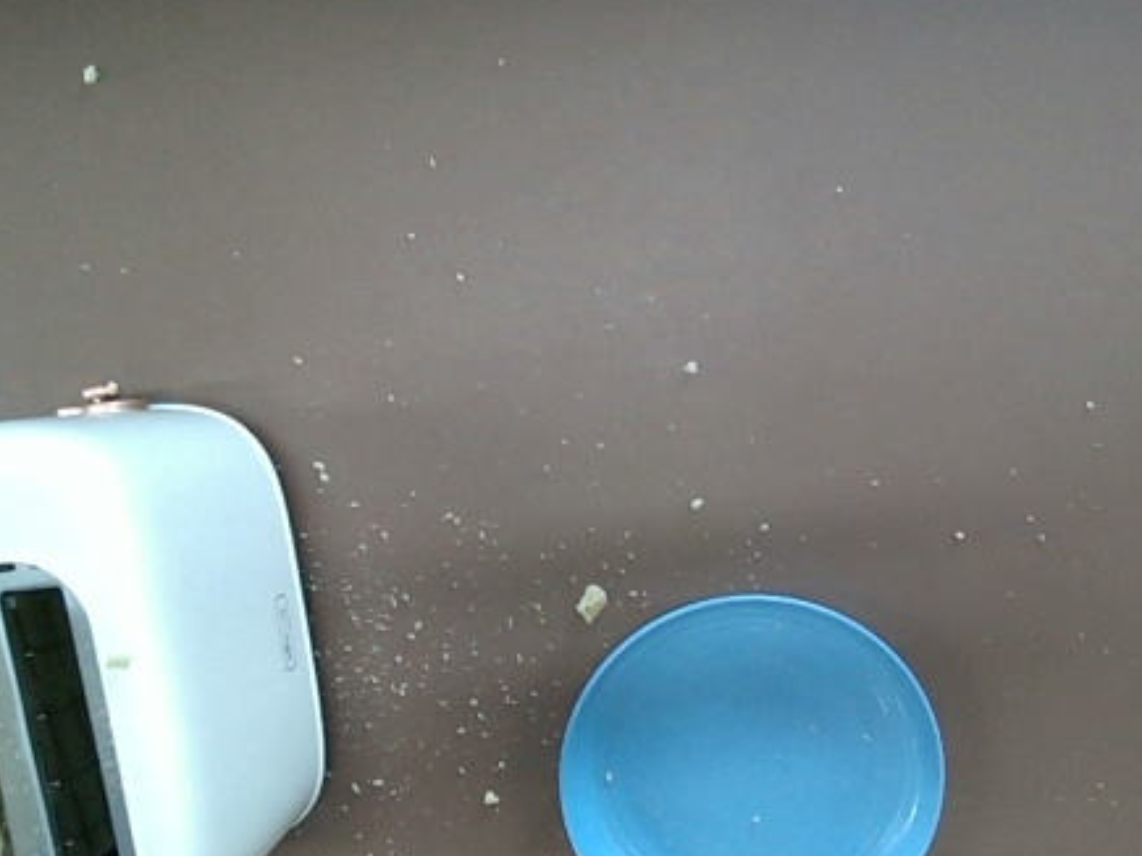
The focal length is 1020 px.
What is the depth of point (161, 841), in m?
0.389
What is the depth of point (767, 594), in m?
0.512
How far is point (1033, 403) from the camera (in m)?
0.515
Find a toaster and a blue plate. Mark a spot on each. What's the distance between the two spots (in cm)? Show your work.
Toaster: at (103, 542), depth ≈ 37.2 cm
Blue plate: at (749, 757), depth ≈ 54.1 cm
Offset in the image plane ≈ 28.1 cm
Depth offset = 54.1 - 37.2 = 16.9 cm
Straight-line distance = √(offset in the image plane² + depth offset²) = √(28.1² + 16.9²) = 32.8 cm
